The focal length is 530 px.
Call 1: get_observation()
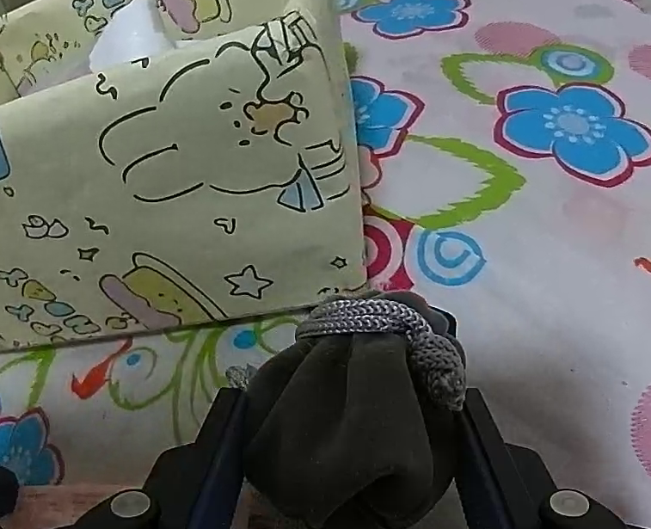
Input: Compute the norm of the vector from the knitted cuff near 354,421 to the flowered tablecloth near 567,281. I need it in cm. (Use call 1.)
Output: approximately 10.6 centimetres
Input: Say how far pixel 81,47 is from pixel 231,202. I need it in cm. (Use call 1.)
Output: approximately 17.3 centimetres
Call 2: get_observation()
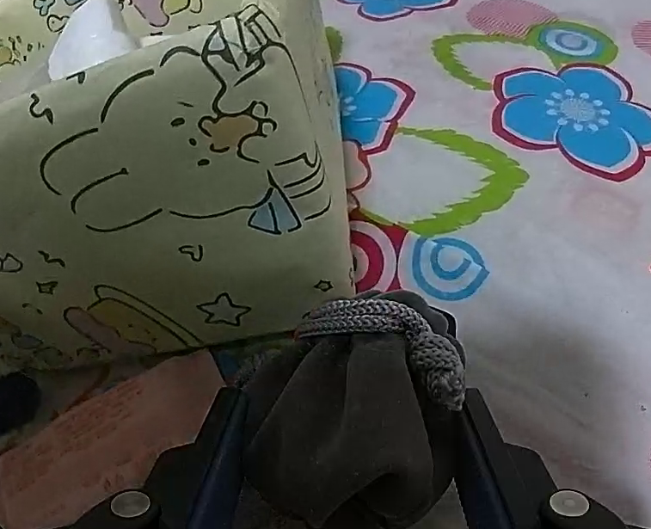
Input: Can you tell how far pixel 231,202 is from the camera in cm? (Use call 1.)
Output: approximately 13.6 centimetres
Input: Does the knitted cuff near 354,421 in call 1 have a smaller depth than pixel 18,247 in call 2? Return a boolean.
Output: true
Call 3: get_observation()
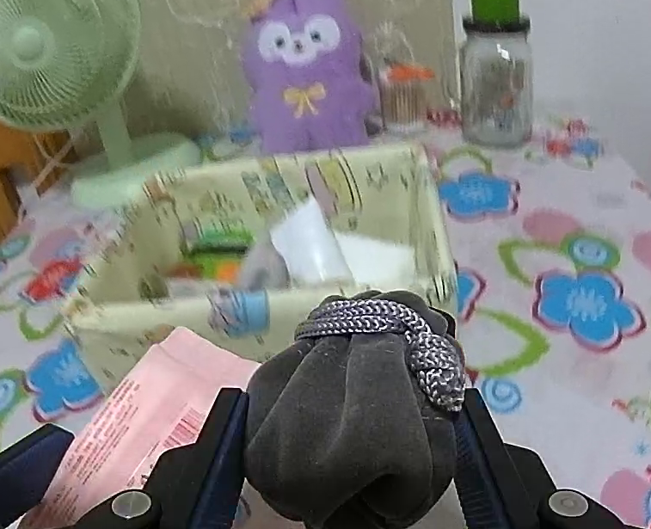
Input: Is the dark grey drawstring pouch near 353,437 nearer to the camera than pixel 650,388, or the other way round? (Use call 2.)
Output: the dark grey drawstring pouch near 353,437
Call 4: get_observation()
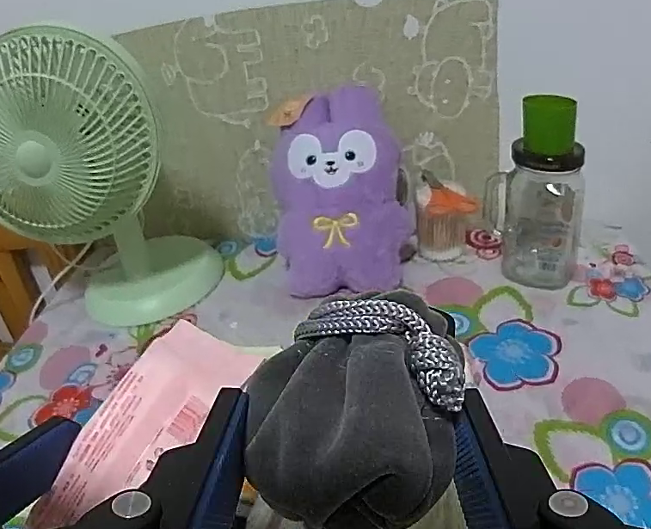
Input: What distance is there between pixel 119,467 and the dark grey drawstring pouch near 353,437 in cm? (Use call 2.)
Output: approximately 8.1 centimetres
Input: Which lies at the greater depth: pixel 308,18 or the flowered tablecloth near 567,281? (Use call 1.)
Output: the flowered tablecloth near 567,281
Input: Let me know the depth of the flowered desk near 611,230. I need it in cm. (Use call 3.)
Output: approximately 39.7 centimetres
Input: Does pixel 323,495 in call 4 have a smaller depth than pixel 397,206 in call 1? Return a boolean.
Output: true
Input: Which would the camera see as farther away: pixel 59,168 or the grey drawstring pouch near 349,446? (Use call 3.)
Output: pixel 59,168
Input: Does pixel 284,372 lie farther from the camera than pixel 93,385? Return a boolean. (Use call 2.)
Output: false
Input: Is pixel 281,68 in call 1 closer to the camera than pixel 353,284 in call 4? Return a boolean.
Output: true
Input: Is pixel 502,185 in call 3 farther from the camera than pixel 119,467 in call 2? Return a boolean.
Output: true
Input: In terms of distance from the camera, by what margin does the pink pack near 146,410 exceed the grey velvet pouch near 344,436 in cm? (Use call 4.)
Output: approximately 5.5 centimetres
